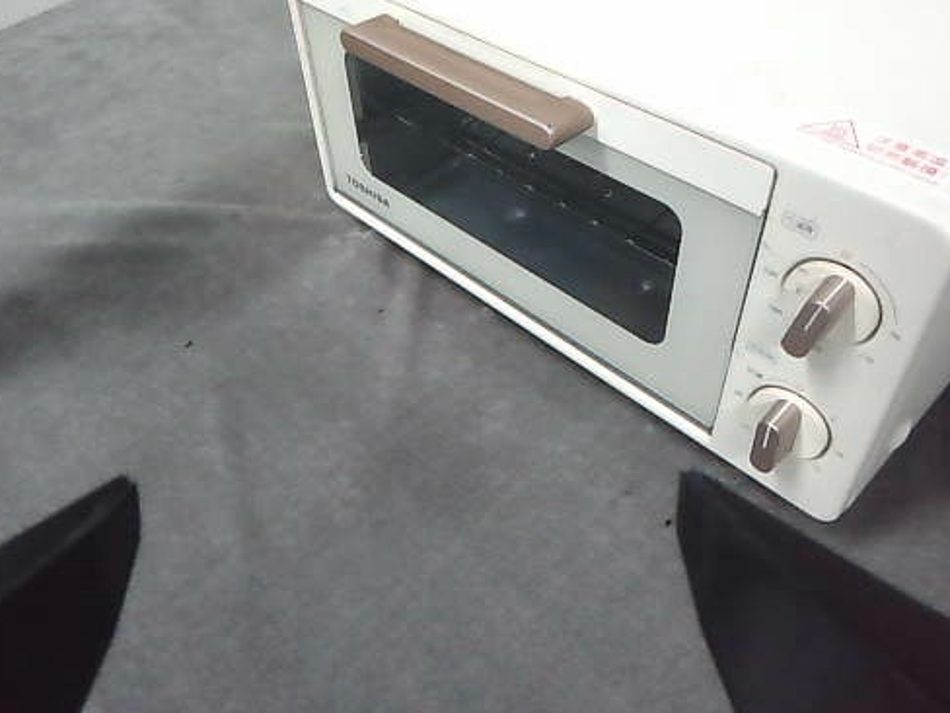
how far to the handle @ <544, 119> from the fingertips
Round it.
Around 0.26 meters

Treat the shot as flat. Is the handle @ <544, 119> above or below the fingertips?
Above

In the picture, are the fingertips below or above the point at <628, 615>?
Above

